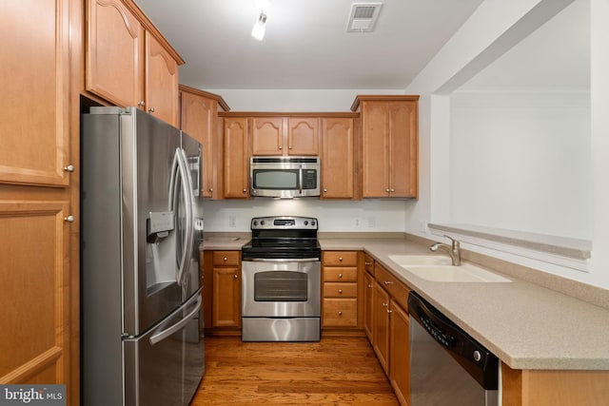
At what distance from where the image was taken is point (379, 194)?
3.05 m

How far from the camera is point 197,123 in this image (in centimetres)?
293

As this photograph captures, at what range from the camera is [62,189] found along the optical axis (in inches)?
46.2

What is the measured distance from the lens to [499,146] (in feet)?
10.6

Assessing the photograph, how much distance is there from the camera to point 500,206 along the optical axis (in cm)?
320

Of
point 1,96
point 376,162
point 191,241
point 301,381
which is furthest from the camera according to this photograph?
point 376,162

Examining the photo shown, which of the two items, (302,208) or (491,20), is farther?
(302,208)

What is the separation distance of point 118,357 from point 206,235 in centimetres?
216

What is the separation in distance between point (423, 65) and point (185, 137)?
2259 millimetres

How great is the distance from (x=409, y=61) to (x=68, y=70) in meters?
2.53

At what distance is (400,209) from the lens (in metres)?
3.46

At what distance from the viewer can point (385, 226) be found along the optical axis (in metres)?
3.44

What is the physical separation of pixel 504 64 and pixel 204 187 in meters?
2.97

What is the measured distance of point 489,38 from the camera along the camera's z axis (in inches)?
72.1

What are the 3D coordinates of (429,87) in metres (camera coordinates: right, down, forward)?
(1.14, -1.06, 2.75)

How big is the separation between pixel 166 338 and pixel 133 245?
1.90 ft

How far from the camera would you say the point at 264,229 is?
3.34 metres

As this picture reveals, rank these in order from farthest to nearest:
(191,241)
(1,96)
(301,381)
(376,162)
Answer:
(376,162) > (301,381) > (191,241) > (1,96)

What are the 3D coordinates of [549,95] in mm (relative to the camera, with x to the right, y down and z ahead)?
(2677, -1175, 3299)

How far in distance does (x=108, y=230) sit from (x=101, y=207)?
0.10m

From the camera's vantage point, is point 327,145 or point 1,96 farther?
point 327,145

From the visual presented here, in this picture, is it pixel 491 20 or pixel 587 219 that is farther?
pixel 587 219

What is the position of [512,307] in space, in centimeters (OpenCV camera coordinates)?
(81, 41, 118)
